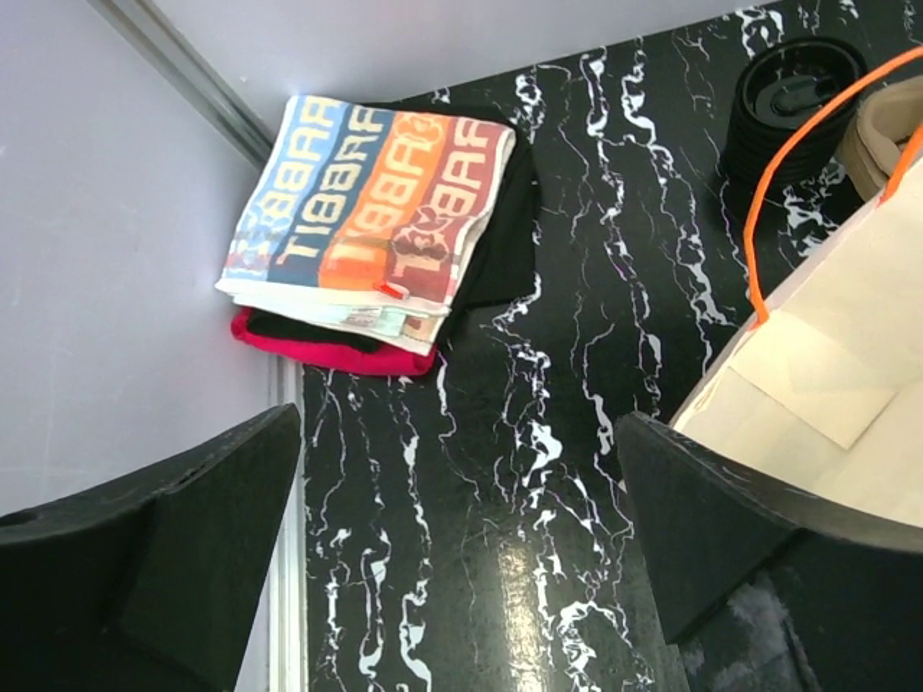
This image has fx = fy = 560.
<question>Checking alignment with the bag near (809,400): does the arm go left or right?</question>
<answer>right</answer>
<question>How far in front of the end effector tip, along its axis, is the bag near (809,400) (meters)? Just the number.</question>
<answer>0.182</answer>
